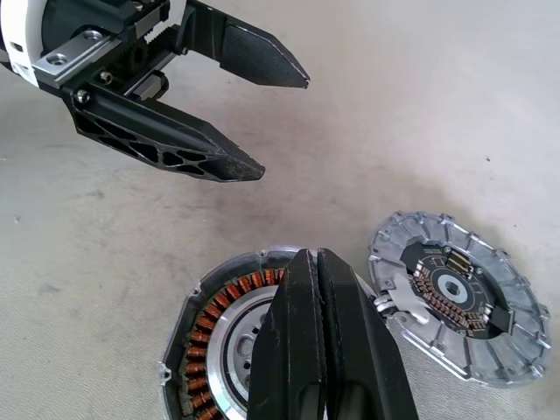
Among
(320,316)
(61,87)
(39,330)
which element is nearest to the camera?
(320,316)

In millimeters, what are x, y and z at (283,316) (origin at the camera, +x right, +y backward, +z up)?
(1, -71, -22)

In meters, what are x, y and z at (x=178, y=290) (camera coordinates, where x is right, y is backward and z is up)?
(-0.049, -0.171, -0.041)

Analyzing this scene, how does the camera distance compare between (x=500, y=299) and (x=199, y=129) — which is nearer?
(x=199, y=129)

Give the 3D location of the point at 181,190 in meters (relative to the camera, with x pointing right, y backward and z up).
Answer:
(-0.058, -0.210, 0.011)

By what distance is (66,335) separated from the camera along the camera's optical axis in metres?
0.16

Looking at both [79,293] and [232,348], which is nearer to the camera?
[232,348]

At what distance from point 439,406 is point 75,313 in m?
0.17

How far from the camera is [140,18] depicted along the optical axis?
0.474 feet

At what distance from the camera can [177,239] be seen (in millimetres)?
189

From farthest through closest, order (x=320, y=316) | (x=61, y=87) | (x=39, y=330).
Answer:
(x=39, y=330), (x=61, y=87), (x=320, y=316)

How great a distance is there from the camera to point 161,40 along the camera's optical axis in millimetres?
178

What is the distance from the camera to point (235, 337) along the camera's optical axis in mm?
132

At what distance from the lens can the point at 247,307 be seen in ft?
0.46

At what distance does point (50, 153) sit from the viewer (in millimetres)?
225

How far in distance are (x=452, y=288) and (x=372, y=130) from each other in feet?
0.43

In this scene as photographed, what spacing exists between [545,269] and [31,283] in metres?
0.27

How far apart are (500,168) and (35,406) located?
288 millimetres

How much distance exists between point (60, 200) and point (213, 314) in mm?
130

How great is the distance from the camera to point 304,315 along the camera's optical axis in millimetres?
71

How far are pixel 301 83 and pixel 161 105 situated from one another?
0.275ft

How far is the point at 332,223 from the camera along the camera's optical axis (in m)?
0.20
